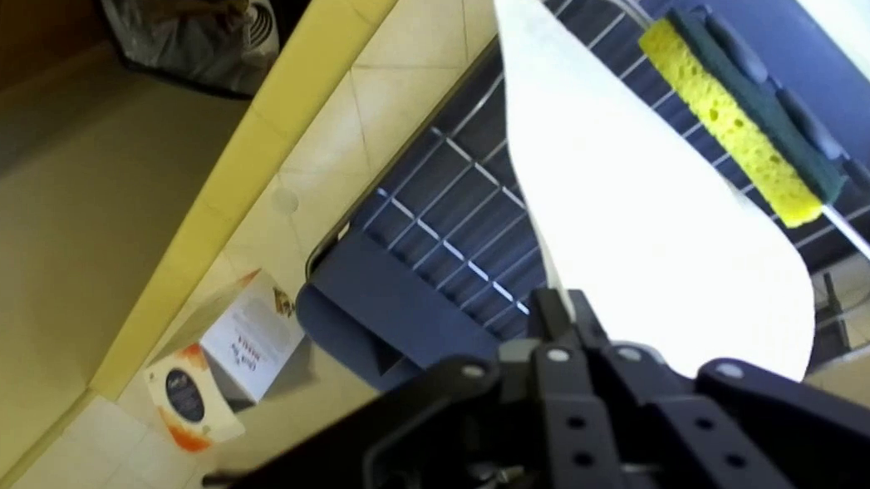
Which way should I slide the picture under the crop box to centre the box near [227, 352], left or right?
right

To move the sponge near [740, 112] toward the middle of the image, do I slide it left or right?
left

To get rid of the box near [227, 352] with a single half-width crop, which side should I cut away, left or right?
left

